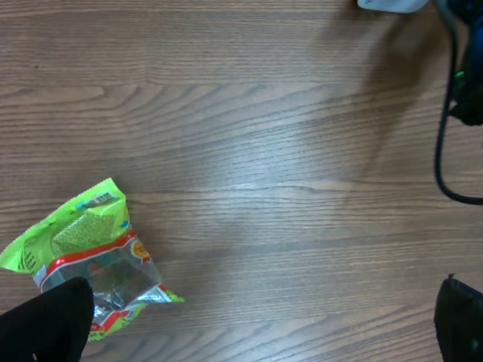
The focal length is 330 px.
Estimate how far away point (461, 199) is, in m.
0.427
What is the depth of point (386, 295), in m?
0.406
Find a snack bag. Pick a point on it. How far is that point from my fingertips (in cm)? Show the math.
Where the fingertips would meet: at (257, 297), depth ~ 9.5 cm
Snack bag: at (83, 244), depth ~ 30.8 cm
Forward = object depth - fingertip depth = 30.8 - 9.5 = 21.3 cm
Right of the fingertips ~ -16.7 cm
Down from the fingertips ~ 2.6 cm
Straight-line distance = sqrt(forward**2 + right**2 + down**2) = sqrt(21.3**2 + (-16.7)**2 + 2.6**2) = 27.2 cm
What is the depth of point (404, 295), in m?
0.409
